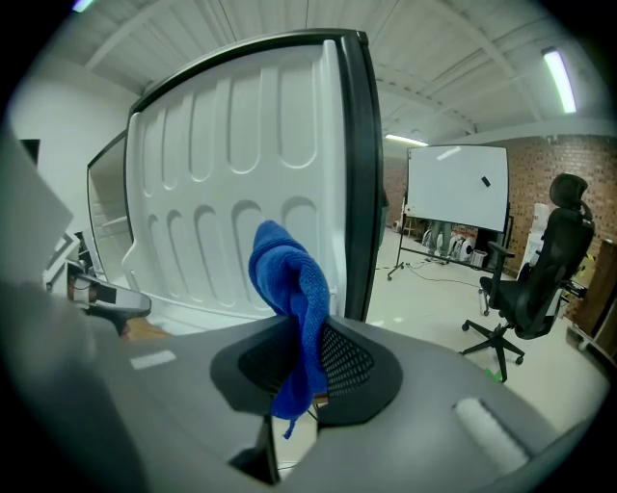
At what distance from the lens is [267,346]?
6.4cm

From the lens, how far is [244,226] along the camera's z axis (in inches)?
6.32

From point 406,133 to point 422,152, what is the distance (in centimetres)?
193.3

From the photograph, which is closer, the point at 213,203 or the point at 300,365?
the point at 300,365

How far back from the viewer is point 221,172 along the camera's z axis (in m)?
0.143

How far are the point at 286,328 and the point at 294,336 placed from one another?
0.014 meters

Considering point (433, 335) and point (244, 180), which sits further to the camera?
point (433, 335)

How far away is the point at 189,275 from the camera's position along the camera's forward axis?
18.8 cm

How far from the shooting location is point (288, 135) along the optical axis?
0.130m

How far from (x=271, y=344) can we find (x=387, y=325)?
1527mm

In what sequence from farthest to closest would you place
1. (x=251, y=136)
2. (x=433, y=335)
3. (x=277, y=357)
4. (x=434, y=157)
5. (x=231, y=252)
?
(x=434, y=157), (x=433, y=335), (x=231, y=252), (x=251, y=136), (x=277, y=357)

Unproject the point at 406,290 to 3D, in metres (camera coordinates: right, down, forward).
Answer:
(1.212, 0.596, 1.608)

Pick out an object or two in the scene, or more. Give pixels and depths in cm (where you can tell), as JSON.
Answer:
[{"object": "whiteboard", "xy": [458, 202]}, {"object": "cloth", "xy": [295, 288], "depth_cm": 9.5}]

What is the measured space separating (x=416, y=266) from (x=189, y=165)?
2796 millimetres

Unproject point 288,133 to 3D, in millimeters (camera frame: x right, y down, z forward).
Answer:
(-23, -115, 129)

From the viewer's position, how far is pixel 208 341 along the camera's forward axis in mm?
50

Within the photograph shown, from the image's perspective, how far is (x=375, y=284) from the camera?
1.774 meters

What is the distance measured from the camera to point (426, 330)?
1038mm
